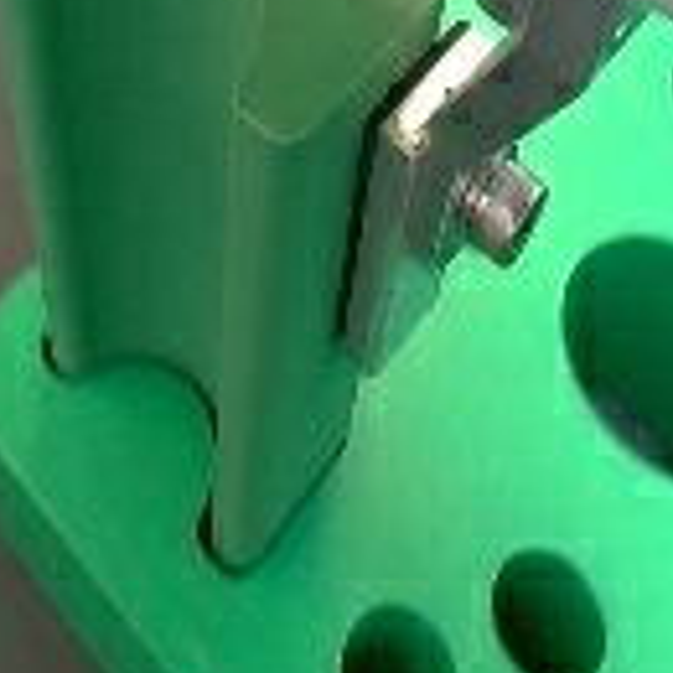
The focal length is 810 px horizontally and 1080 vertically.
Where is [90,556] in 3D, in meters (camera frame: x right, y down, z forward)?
(-0.048, 0.032, 0.152)

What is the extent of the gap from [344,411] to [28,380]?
0.068m

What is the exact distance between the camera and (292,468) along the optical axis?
0.492ft

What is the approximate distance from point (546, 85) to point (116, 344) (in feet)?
0.340

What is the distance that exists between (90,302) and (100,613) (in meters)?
0.049

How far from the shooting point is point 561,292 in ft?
0.662

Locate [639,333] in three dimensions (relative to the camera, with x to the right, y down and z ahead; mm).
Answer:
(81, -1, 233)

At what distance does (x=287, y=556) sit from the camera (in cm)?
16.0

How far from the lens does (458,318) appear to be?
7.60 inches

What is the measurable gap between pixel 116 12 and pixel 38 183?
0.105 ft

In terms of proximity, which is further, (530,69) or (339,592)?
(339,592)

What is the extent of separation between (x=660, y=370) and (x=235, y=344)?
0.498 ft

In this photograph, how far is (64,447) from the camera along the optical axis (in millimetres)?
161

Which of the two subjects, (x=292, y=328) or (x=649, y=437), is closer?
(x=292, y=328)

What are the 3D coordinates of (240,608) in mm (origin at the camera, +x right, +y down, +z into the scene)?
(-18, 39, 153)

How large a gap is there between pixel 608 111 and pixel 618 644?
0.115m

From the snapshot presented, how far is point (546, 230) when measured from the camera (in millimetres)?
210

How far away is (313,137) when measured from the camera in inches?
3.94

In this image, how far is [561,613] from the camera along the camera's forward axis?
17.6 centimetres

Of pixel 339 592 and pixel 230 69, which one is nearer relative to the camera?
pixel 230 69

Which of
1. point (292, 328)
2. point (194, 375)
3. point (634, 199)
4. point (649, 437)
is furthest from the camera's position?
point (649, 437)

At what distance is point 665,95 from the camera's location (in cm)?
23.9

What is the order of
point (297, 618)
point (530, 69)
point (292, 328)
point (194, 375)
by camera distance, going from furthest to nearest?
point (194, 375) → point (297, 618) → point (292, 328) → point (530, 69)
